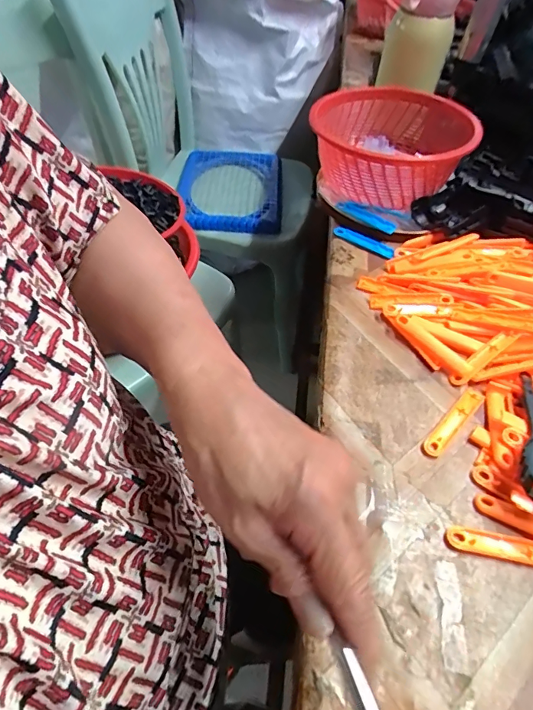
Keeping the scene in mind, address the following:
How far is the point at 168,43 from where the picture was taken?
39.80 inches

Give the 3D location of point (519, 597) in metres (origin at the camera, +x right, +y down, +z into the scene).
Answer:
(0.152, 0.146, 0.262)

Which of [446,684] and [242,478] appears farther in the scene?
[446,684]

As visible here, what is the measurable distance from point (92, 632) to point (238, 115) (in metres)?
1.183

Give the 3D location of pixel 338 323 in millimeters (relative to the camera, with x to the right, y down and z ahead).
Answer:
(66, -29, 395)

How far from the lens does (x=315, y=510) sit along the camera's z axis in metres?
0.191

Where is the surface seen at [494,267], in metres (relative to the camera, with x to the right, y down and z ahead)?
(0.218, -0.084, 0.417)

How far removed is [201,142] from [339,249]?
873 mm

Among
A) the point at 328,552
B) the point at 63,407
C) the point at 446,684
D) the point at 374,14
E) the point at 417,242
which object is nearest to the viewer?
the point at 328,552

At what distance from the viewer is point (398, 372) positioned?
1.207 ft

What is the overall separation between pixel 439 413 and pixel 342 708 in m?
0.205

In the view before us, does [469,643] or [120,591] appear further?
[469,643]

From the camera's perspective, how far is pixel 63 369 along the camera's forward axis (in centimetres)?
21.5

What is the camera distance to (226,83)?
3.544 ft

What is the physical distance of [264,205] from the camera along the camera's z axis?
1015mm

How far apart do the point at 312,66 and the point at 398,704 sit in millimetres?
1197

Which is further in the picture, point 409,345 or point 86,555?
point 409,345

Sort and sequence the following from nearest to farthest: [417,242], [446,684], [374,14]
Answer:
1. [446,684]
2. [417,242]
3. [374,14]

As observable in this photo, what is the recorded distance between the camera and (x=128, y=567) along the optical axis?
0.238 m

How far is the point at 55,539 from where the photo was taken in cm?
19.9

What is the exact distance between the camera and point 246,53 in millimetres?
1030

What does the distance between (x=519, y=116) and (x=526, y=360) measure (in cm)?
36.2

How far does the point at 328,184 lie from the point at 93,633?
48.1 centimetres
